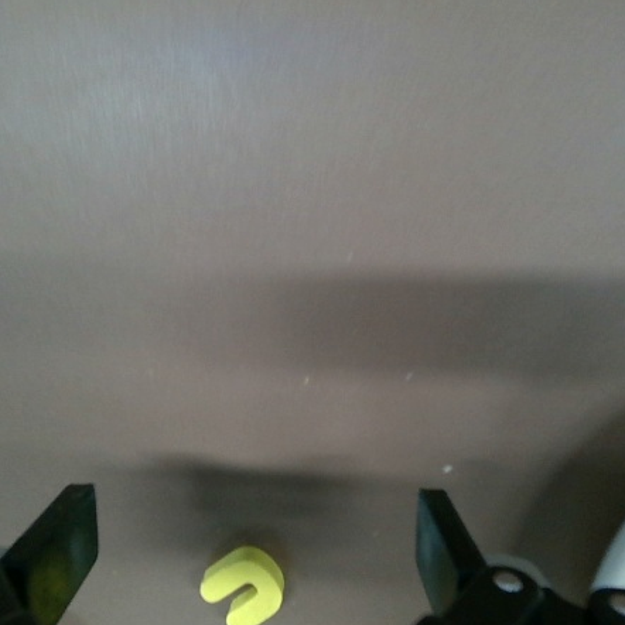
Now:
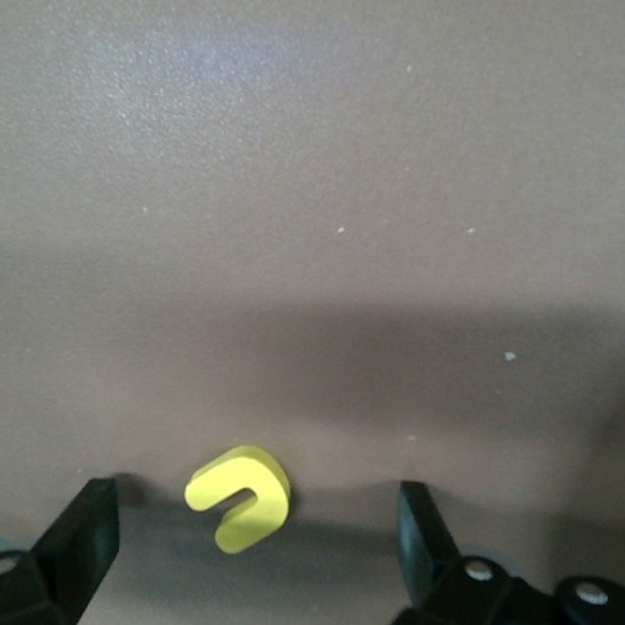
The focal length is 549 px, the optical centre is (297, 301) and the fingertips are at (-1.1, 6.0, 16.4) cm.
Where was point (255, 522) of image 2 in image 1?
[257, 609]
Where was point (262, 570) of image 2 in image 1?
out of view
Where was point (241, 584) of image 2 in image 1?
out of view
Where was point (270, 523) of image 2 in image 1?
[269, 609]
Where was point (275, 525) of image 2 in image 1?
[273, 610]
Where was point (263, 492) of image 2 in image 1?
[261, 587]
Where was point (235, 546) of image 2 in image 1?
out of view
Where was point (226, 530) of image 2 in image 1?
[235, 616]
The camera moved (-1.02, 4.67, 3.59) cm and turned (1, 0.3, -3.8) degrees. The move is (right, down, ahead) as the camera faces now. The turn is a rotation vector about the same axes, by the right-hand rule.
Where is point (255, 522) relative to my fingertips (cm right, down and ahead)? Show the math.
Same point in image 1: (257, 609)
Lens distortion: small
Without the rotation = (257, 609) rotated by (-1, -0.3, 3.8) degrees = (233, 618)
Shift in y = 618 − 522 = 96 px
Pixels from centre = 618 − 301 = 317 px
Depth = (focal length × move down − pixels from centre × move ahead) ÷ shift = (549 × 4.67 − 317 × 3.59) ÷ 96 = (2563.83 − 1138.03) ÷ 96 = 1425.8 ÷ 96 = 14.9 cm
Right of the camera = (x − centre x) × depth ÷ focal length = (255 − 297) × 14.9 ÷ 549 = -1.1 cm
Down from the camera = (y − centre y) × depth ÷ focal length = (522 − 301) × 14.9 ÷ 549 = 6.0 cm
From the fingertips = (right, down, depth) − fingertips = (-1.1, 6.0, 14.9) − (-1.1, 6.0, 16.4) = (0.0, 0.0, -1.5) cm
Between the fingers? yes
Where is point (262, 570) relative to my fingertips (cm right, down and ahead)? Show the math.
Same point in image 1: out of view, so can't triangulate
Depth ≈ 15.5 cm
Right of the camera = (x − centre x) × depth ÷ focal length = (262 − 297) × 15.5 ÷ 549 = -1.0 cm
Down from the camera = (y − centre y) × depth ÷ focal length = (570 − 301) × 15.5 ÷ 549 = 7.6 cm
From the fingertips = (right, down, depth) − fingertips = (-1.0, 7.6, 15.5) − (-1.1, 6.0, 16.4) = (0.1, 1.6, -0.9) cm
Between the fingers? maybe
